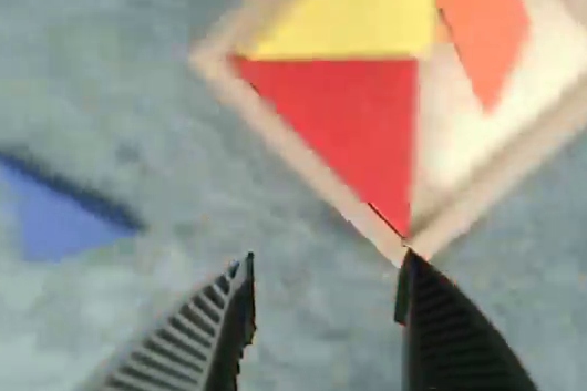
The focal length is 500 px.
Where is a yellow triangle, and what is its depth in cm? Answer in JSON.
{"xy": [361, 10], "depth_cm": 18.0}
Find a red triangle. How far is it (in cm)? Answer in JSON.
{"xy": [350, 113], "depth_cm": 18.6}
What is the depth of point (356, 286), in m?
0.212
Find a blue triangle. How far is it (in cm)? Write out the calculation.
Location: (53, 215)
Opposite edges: (27, 259), (67, 180)
Span in pixels = √((67 - 27)² + (259 - 180)²) = 89 px
Physical span ≈ 3.6 cm
Depth = focal length × physical span / span in pixels = 500 × 3.6 / 89 = 20.2 cm
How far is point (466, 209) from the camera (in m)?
0.194
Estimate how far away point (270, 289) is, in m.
0.213
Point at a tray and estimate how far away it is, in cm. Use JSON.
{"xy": [546, 143], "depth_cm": 19.0}
